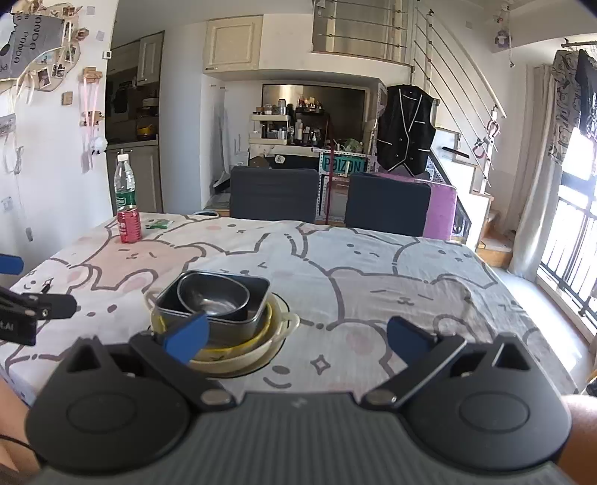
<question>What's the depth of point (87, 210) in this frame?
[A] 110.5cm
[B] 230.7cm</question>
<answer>A</answer>
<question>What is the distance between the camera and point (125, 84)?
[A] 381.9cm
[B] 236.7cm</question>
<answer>B</answer>
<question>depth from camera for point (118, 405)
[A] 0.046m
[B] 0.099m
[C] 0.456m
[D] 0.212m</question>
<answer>A</answer>
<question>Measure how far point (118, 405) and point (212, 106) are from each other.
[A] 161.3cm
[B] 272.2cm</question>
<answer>B</answer>
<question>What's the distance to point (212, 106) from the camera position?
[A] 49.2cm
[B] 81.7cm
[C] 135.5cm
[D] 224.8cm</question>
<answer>D</answer>
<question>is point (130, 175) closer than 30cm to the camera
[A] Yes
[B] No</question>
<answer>B</answer>
